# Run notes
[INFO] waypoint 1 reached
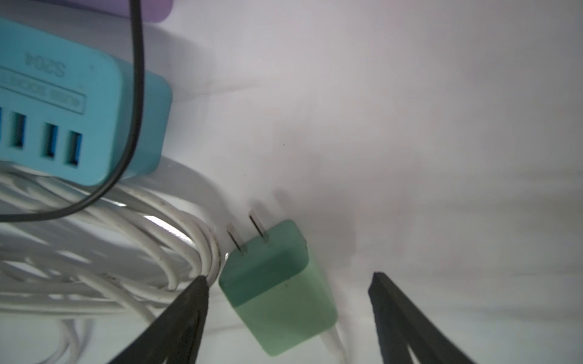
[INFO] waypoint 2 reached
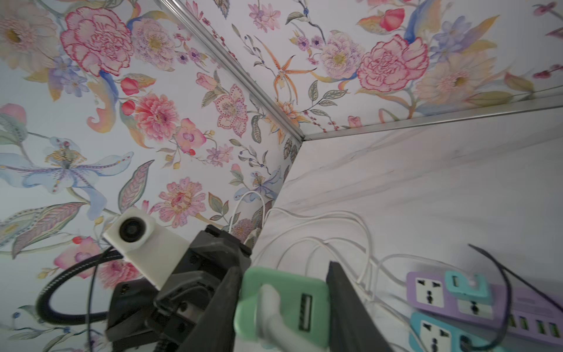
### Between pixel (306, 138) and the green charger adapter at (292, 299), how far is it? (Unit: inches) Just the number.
32.3

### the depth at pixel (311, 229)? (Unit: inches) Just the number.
22.4

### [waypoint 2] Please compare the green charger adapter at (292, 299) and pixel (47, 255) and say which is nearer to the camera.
green charger adapter at (292, 299)

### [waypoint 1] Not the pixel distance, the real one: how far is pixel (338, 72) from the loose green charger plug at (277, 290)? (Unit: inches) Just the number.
3.7

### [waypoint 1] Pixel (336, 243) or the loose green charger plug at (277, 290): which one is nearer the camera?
loose green charger plug at (277, 290)

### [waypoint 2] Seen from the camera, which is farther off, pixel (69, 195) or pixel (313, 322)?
pixel (69, 195)

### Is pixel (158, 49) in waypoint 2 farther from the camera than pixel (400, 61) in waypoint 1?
Yep.

